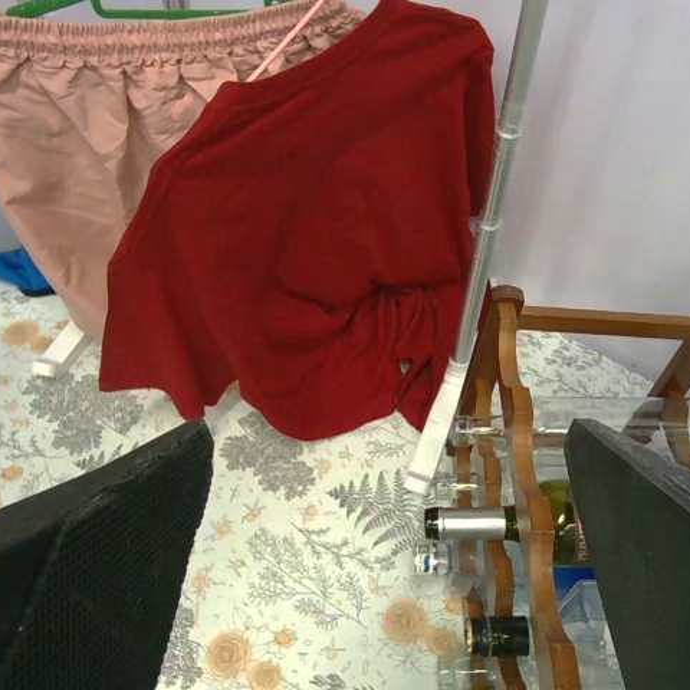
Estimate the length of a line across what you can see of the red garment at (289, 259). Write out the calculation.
Physical span ≈ 36.5 cm
Edges: (260, 409), (333, 46)
Span in the image = √((333 − 260)² + (409 − 46)²) = 370 px
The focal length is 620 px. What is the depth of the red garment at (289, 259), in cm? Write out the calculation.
Distance from the camera = focal length × physical span ÷ span in the image = 620 × 36.5 ÷ 370 = 61.2 cm
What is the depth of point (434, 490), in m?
0.710
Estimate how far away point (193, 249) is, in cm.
52.3
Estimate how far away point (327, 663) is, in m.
0.590
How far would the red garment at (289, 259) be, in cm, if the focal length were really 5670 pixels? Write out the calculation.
Distance from the camera = focal length × physical span ÷ span in the image = 5670 × 36.5 ÷ 370 = 559.3 cm
